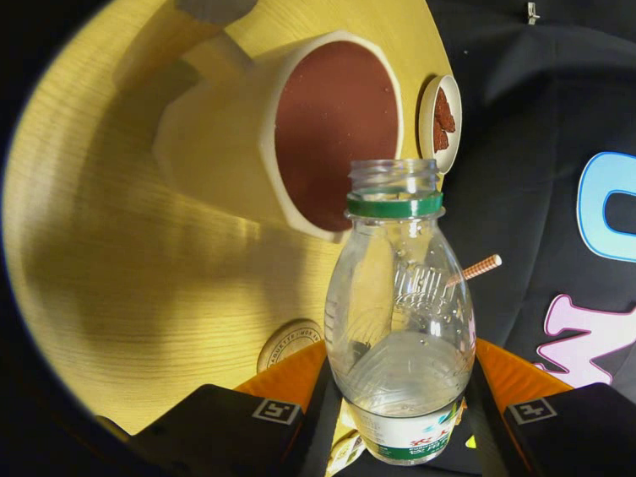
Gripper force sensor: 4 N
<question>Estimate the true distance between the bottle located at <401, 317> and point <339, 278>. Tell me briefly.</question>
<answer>roughly 1.1in</answer>
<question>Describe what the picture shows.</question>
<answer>A gripper with black and orange fingers holds an open clear plastic bottle with a little liquid in it, beside a cream mug with a reddish-brown interior and a small white dish on a round wooden surface, with colorful letter shapes on dark fabric to the right.</answer>
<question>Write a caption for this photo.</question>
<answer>A gripper holds a clear bottle near a mug on a round wooden surface.</answer>
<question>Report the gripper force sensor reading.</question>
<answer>4 N</answer>
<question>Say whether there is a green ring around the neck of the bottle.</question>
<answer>Yes, there is a green ring around the bottle's neck.</answer>
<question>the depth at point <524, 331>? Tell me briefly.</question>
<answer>Estimated at 17.3in.</answer>
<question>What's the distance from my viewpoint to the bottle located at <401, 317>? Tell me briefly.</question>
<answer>Maybe 3.3in.</answer>
